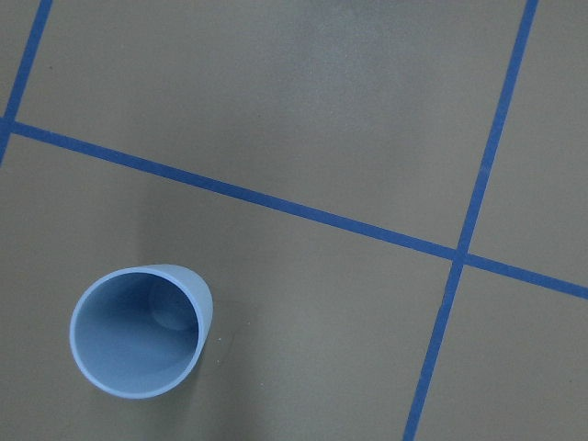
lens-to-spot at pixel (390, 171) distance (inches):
14.4
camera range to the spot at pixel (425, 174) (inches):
14.4
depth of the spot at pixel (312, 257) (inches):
14.3
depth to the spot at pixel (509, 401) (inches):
14.5
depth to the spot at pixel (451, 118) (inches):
14.5
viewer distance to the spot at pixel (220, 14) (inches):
14.2
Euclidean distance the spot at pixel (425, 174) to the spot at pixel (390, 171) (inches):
1.2
